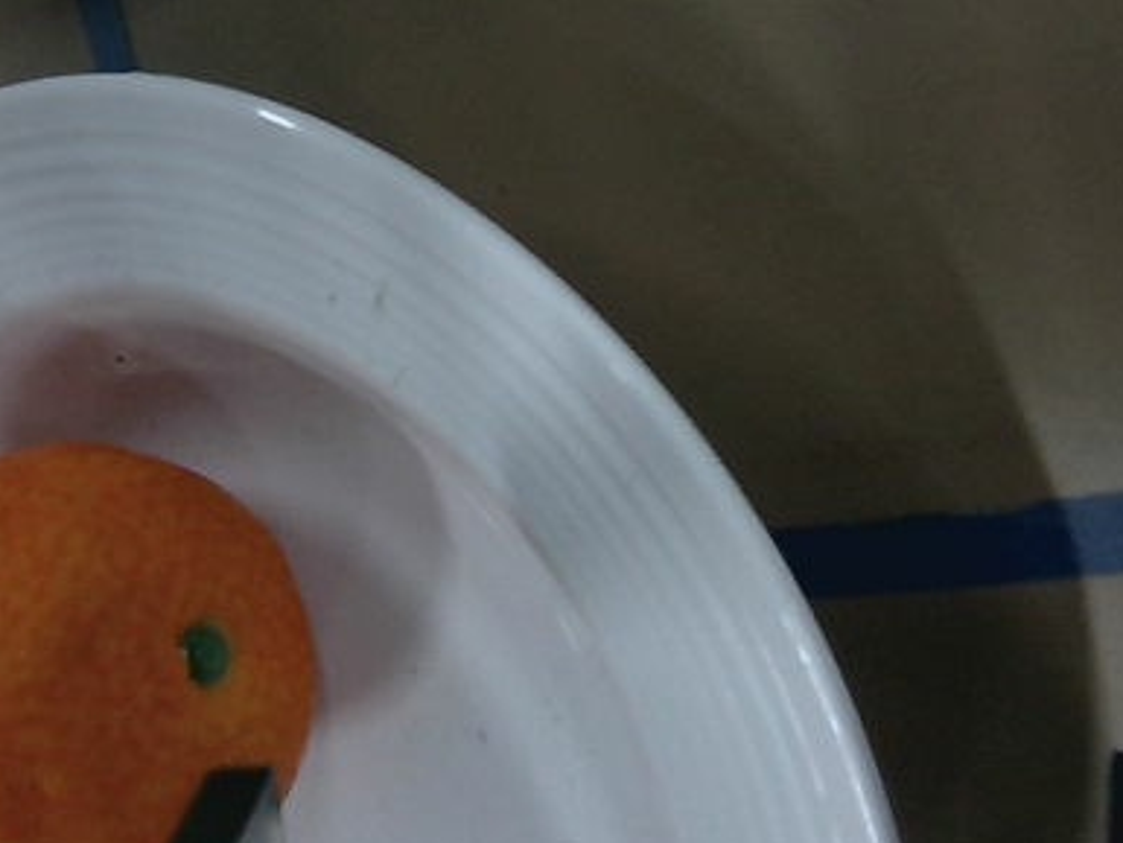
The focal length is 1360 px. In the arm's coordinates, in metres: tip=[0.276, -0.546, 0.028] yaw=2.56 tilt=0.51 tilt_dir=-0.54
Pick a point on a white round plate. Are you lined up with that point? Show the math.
White round plate: pixel (590, 783)
Going straight down, the gripper lands at: (696, 778)
Error right in the image ≈ -0.027 m
Error up in the image ≈ -0.015 m
Image right, in the arm's axes = (cos(yaw), sin(yaw)) = (cos(2.56), sin(2.56)) = (-0.836, 0.549)
Image up, in the arm's axes = (-sin(yaw), cos(yaw)) = (-0.549, -0.836)
Move = error right · image right + error up · image up = -0.027 · (-0.836, 0.549) + (-0.015) · (-0.549, -0.836) = (0.031, -0.002) m
New position = tip + move = (0.276, -0.546) + (0.031, -0.002) = (0.307, -0.548) m
Distance to move = √(0.031² + (-0.002)²) = 0.031 m
Lined up (within 0.02 m)? 0.031 ≥ 0.02, so no
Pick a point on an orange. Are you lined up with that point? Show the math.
Orange: pixel (51, 634)
Going straight down, the gripper lands at: (696, 778)
Error right in the image ≈ -0.077 m
Error up in the image ≈ 0.015 m
Image right, in the arm's axes = (cos(yaw), sin(yaw)) = (cos(2.56), sin(2.56)) = (-0.836, 0.549)
Image up, in the arm's axes = (-sin(yaw), cos(yaw)) = (-0.549, -0.836)
Move = error right · image right + error up · image up = -0.077 · (-0.836, 0.549) + 0.015 · (-0.549, -0.836) = (0.056, -0.055) m
New position = tip + move = (0.276, -0.546) + (0.056, -0.055) = (0.332, -0.601) m
Distance to move = √(0.056² + (-0.055)²) = 0.078 m
Lined up (within 0.02 m)? 0.078 ≥ 0.02, so no
